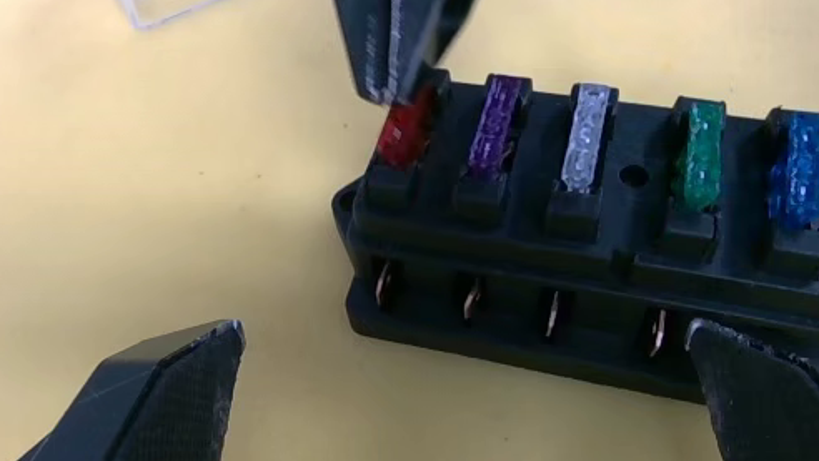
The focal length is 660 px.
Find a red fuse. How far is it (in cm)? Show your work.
Position in the image: (402, 140)
Edges: (393, 167), (418, 93)
Span in pixels = sqrt((418 - 393)**2 + (167 - 93)**2) = 78 px
Real span ~ 1.4 cm
Depth = focal length * real span / span in pixels = 660 * 1.4 / 78 = 11.8 cm
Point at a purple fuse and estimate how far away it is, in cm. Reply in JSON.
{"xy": [488, 153], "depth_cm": 10.5}
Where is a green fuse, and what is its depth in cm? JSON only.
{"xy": [698, 167], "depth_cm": 10.2}
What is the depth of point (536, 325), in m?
0.117
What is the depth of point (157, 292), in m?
0.141
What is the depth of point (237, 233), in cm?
14.7
